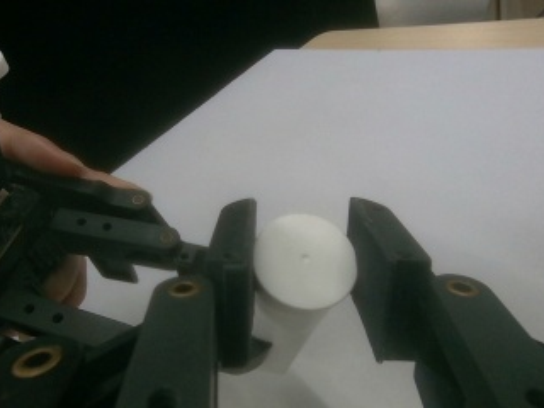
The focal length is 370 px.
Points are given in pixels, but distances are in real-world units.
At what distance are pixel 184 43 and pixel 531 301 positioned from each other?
1068 millimetres

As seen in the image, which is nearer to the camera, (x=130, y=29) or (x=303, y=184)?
(x=303, y=184)

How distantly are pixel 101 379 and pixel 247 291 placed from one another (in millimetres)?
29

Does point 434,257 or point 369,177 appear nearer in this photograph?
point 434,257

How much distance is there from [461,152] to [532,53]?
0.131 m

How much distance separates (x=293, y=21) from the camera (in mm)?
1300

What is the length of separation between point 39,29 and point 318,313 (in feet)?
3.111

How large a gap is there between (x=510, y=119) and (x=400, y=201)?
10.2 cm

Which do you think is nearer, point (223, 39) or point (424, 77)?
point (424, 77)

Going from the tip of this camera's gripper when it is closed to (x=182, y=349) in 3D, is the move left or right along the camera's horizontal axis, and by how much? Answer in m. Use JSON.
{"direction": "left", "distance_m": 0.021}

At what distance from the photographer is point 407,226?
228 millimetres

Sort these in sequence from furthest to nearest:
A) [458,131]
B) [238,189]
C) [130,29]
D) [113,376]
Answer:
[130,29], [238,189], [458,131], [113,376]

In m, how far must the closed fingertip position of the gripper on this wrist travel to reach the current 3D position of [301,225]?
0.020

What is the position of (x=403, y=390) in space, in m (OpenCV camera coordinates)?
(0.059, 0.083, 0.164)

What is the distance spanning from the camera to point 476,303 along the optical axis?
2.55 inches

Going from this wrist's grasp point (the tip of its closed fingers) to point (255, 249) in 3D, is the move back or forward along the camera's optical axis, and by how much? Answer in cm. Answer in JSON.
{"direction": "back", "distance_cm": 2.5}

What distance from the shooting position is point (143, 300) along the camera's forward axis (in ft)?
0.904

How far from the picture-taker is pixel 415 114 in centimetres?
30.8

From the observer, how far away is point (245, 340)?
0.075 meters

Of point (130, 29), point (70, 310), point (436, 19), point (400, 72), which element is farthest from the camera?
point (436, 19)

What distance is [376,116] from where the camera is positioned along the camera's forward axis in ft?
1.076

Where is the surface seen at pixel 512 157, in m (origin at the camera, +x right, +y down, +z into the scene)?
(0.153, -0.030, 0.235)

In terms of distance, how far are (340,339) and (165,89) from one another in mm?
981

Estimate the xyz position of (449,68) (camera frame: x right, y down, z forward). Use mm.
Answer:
(162, -124, 337)

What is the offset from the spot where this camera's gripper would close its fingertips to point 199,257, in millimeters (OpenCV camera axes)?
(-36, 14, 31)

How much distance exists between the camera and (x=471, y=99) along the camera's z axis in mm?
293

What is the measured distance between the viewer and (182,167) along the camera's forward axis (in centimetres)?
40.5
